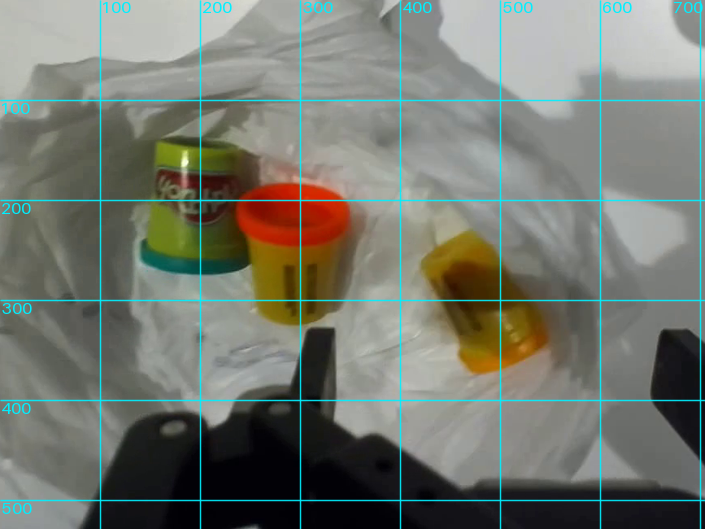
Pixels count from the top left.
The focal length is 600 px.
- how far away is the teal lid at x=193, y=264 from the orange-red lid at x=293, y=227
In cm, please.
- 4.9 cm
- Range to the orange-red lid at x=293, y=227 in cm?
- 26.0 cm
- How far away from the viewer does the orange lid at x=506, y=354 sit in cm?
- 26.0 cm
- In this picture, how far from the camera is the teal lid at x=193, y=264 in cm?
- 27.0 cm
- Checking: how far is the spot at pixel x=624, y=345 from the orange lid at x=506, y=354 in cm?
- 8.4 cm
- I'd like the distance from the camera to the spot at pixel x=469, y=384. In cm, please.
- 31.3 cm
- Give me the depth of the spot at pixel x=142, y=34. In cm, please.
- 28.1 cm
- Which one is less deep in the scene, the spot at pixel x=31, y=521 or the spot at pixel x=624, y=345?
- the spot at pixel x=624, y=345
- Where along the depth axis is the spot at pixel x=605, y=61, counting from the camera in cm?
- 25.0 cm
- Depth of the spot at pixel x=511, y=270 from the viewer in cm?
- 25.4 cm
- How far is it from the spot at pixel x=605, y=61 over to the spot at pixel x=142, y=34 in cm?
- 20.8 cm
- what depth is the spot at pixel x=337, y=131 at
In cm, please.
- 26.4 cm
